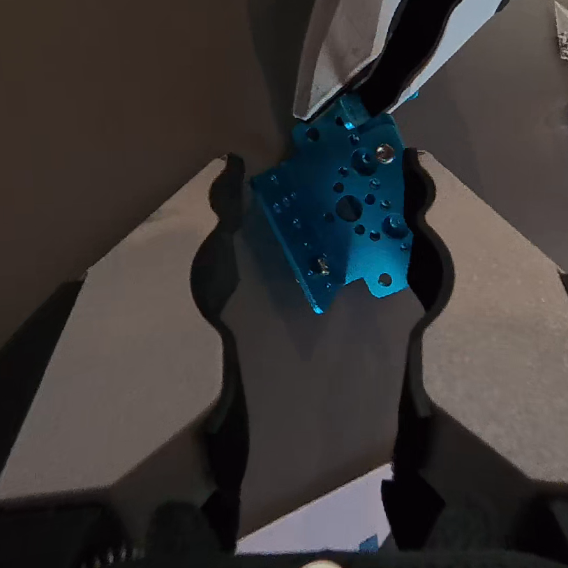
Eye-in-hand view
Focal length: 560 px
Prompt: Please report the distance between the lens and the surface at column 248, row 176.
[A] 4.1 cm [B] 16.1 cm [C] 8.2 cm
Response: [B]

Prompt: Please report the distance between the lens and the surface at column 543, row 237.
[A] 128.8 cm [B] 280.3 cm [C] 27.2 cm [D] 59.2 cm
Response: [C]

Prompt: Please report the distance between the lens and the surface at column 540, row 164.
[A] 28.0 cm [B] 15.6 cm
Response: [A]

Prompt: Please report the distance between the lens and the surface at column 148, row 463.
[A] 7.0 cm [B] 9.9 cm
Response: [A]

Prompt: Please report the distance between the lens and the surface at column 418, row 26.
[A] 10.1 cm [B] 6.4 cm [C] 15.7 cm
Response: [C]

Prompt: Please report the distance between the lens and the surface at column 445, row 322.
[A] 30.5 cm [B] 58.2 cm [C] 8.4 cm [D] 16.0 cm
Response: [C]

